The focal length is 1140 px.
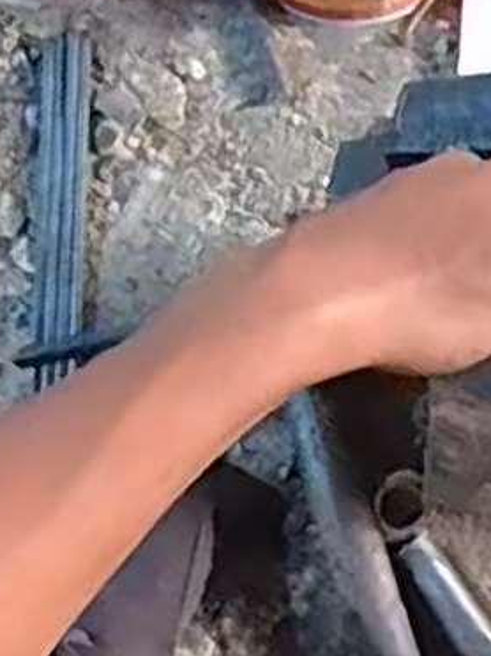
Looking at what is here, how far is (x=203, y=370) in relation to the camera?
0.323 metres

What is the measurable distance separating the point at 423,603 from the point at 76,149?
0.397 m

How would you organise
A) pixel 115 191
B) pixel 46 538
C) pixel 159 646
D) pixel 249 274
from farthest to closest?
pixel 115 191, pixel 159 646, pixel 249 274, pixel 46 538

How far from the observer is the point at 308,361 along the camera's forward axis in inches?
13.25

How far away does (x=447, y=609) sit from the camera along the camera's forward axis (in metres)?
0.689

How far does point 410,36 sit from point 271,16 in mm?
106

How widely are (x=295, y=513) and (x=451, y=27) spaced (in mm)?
375

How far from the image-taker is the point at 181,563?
681 mm

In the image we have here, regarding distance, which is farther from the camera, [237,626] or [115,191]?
[115,191]

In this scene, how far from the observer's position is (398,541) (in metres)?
0.706

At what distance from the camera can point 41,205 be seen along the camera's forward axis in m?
0.816

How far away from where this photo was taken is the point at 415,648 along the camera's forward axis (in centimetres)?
68.1

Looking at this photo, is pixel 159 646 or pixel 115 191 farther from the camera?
pixel 115 191

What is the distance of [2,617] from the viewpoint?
0.303 metres

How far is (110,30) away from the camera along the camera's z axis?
85.4 cm

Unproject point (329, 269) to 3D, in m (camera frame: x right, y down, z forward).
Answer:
(0.025, -0.017, 0.340)

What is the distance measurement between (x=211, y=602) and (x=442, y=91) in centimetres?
38.7

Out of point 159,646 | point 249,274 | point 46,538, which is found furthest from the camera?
point 159,646

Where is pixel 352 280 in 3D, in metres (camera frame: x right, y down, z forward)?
(0.032, -0.014, 0.339)

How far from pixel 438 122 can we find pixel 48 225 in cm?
40.6

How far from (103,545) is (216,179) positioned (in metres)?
0.533

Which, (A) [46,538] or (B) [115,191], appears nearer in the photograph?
(A) [46,538]

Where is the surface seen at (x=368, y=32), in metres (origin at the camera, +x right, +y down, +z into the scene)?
(0.092, -0.221, 0.845)
